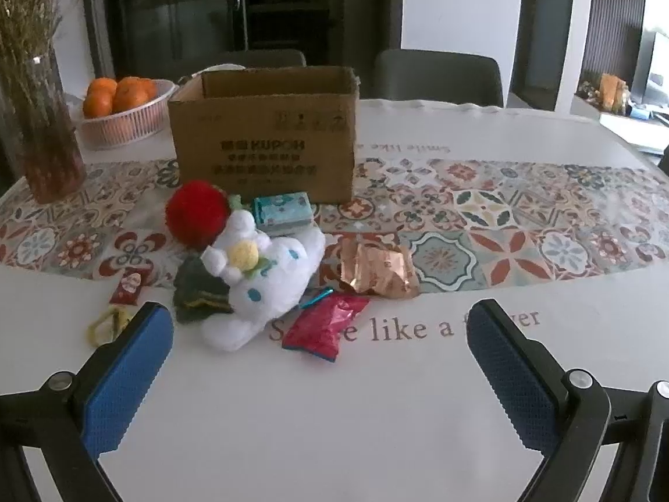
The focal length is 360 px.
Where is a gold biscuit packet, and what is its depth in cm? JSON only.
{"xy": [372, 270], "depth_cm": 34.4}
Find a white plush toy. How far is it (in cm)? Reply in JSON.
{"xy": [269, 273], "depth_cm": 29.1}
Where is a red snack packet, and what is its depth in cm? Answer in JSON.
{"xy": [317, 328], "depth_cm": 29.7}
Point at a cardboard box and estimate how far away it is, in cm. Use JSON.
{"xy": [253, 134], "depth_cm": 42.0}
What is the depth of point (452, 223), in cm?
44.6
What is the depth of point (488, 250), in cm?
39.9
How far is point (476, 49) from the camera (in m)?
1.499
